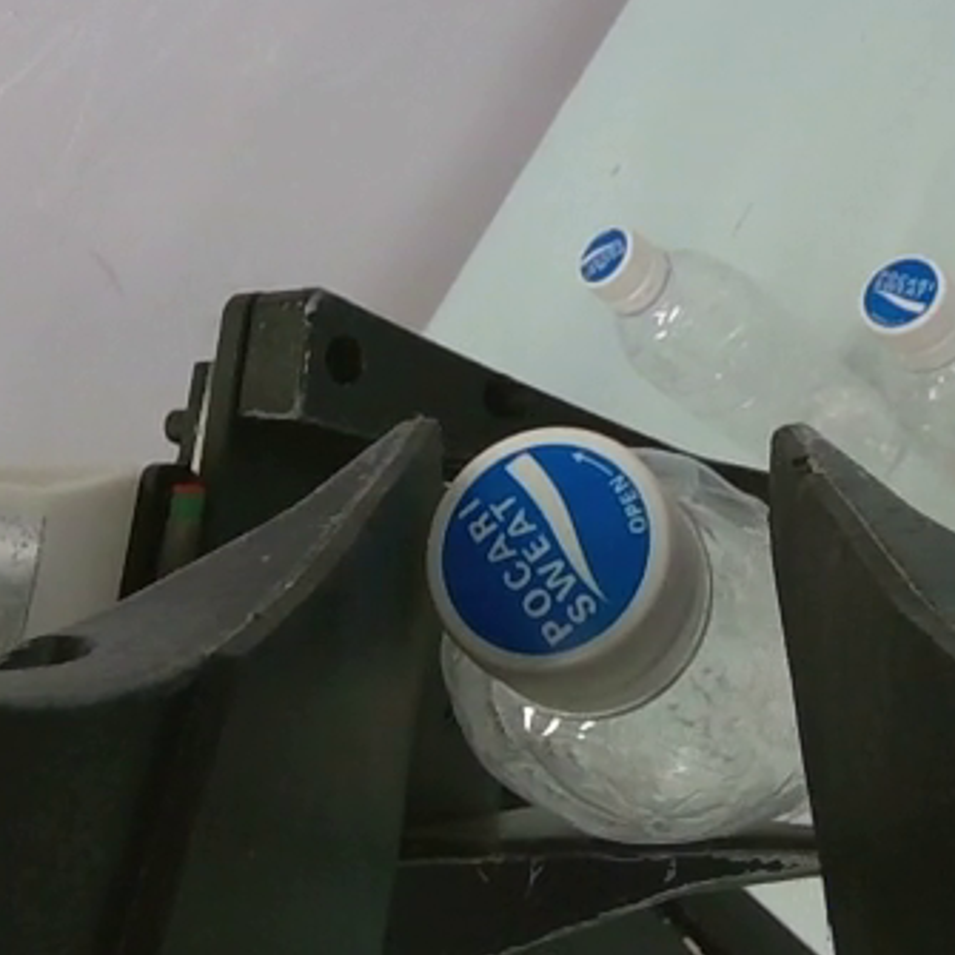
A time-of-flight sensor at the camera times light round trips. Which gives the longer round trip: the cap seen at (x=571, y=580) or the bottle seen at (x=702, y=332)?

the bottle

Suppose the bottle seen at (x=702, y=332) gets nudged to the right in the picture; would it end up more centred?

no

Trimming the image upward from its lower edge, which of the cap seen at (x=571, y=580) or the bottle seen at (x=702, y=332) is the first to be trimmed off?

the cap

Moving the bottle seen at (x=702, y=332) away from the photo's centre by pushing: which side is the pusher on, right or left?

left

